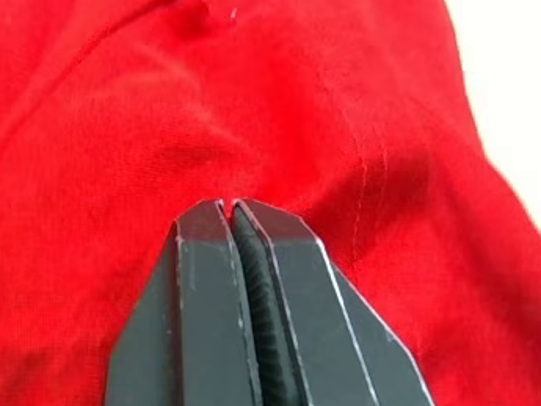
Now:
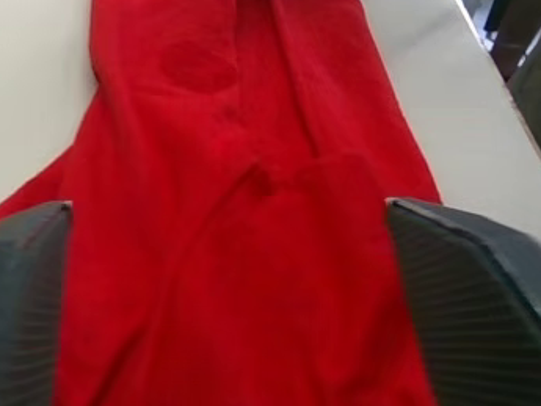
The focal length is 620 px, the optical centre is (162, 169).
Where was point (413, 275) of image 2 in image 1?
on the gripper
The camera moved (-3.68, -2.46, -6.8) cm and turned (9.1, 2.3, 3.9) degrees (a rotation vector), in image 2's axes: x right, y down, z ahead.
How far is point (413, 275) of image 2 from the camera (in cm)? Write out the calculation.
In image 1: it moves with the camera, so can't triangulate
Depth ~ 8.9 cm
